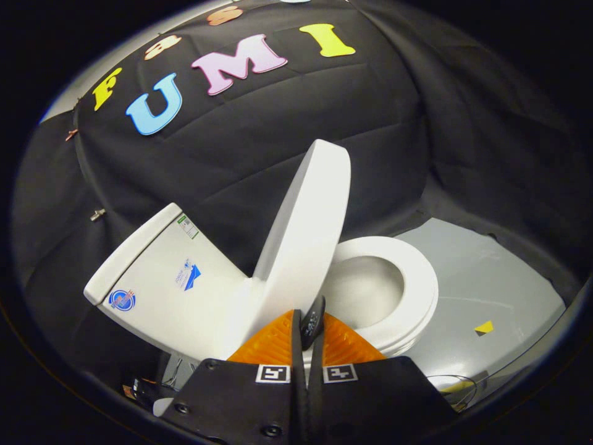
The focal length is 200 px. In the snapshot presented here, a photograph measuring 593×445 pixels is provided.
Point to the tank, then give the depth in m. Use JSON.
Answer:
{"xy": [167, 284], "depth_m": 0.289}

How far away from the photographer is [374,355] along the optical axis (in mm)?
74

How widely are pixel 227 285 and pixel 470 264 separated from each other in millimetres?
719

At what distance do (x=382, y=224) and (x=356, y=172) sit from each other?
31.4 centimetres

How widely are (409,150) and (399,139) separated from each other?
0.238ft

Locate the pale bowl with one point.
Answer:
(364, 290)

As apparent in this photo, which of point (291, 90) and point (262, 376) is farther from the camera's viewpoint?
point (291, 90)

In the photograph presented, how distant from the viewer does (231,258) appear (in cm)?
93.0

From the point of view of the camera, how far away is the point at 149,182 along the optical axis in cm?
72.6

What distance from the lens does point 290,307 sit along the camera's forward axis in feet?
0.436

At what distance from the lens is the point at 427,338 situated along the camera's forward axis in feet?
1.143

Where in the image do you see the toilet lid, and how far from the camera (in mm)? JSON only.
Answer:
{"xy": [306, 229], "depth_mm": 132}

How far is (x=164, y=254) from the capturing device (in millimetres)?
323

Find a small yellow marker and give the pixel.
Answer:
[484,327]

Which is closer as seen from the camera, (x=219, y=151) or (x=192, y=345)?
(x=192, y=345)

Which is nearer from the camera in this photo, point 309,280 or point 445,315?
point 309,280

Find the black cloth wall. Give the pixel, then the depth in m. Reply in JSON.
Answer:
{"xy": [401, 124], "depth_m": 0.662}

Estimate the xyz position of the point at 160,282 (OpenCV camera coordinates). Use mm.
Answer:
(-239, 115, 281)

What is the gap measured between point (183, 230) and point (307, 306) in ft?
1.259

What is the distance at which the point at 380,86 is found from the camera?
1.908 ft

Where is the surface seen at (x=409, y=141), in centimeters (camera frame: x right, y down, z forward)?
(47.3, -40.1, 70.0)

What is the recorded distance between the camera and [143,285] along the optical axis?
0.809ft
